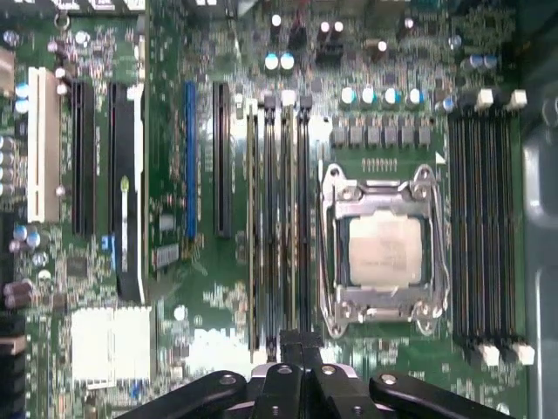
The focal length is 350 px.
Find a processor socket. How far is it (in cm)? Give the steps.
Position in the image: (382, 272)
Edges: (382, 181), (384, 320)
Size in pixels = sqrt((384 - 382)^2 + (320 - 181)^2) = 139 px
Actual size: about 8.3 cm
Depth = focal length * actual size / size in pixels = 350 * 8.3 / 139 = 20.9 cm
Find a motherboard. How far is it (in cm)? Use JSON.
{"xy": [227, 176], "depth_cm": 20.6}
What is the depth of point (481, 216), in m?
0.21
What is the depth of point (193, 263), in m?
0.21
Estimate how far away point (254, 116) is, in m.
0.20
